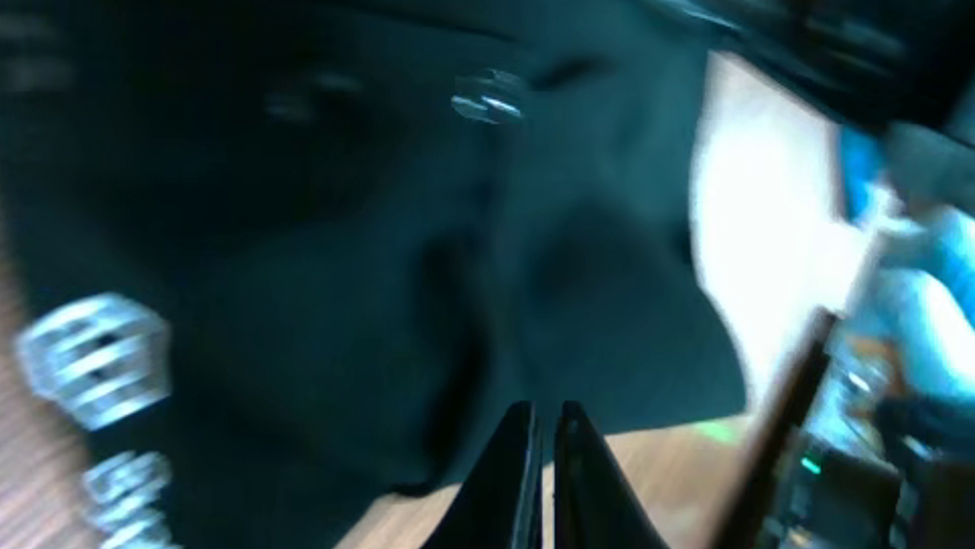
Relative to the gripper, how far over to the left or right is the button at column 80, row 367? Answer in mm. Left: 97 mm
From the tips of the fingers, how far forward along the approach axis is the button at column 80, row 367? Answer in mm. Approximately 35 mm
